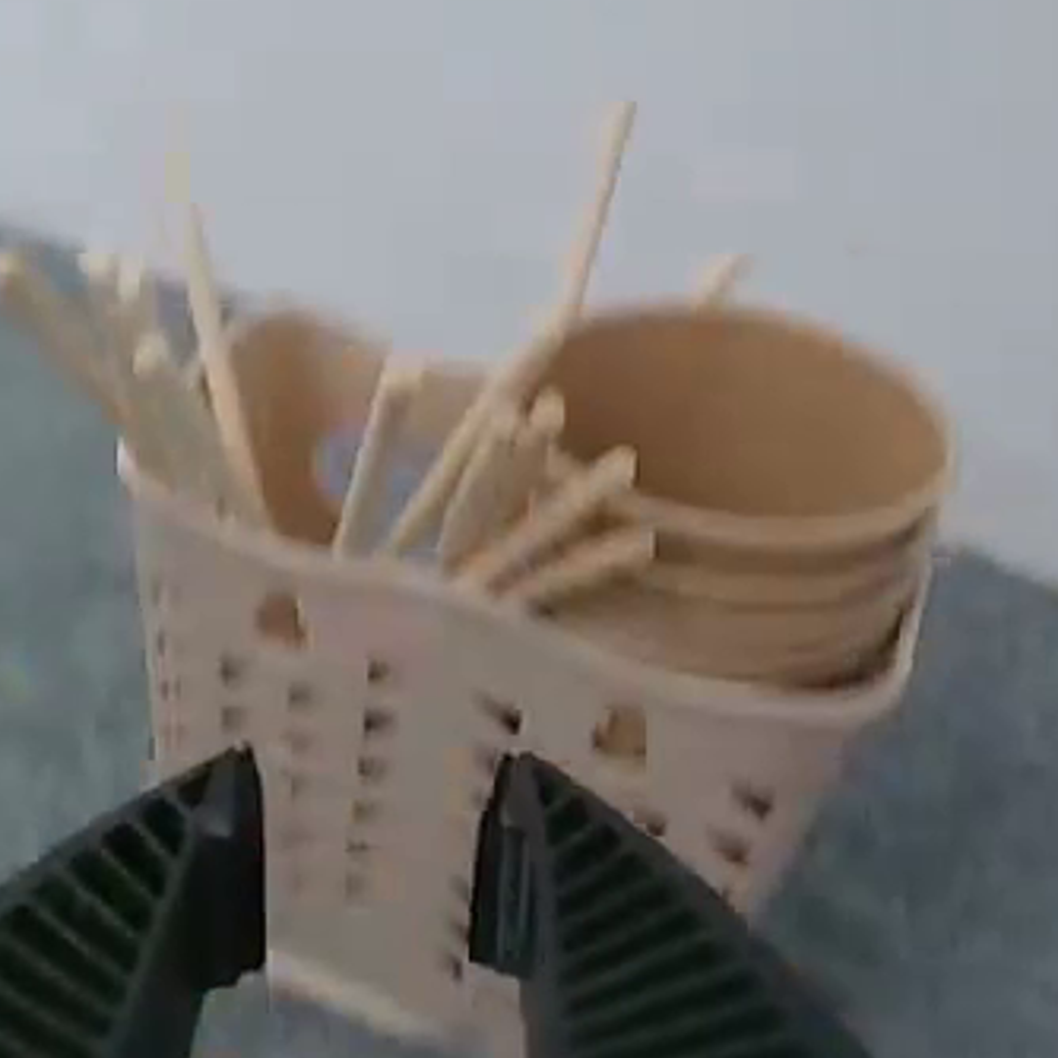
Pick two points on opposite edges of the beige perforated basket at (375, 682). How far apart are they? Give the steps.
Real size ≈ 13.5 cm
Opposite edges: (140, 584), (786, 861)
Size in the image = √((786 − 140)² + (861 − 584)²) = 703 px
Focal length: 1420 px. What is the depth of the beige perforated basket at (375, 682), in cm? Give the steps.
Distance = focal length × real size / size in the image = 1420 × 13.5 / 703 = 27.3 cm
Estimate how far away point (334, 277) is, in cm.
59.2
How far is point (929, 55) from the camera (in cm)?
43.7
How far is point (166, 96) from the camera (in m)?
0.586
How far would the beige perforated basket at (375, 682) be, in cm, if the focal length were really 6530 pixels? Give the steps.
Distance = focal length × real size / size in the image = 6530 × 13.5 / 703 = 125.4 cm
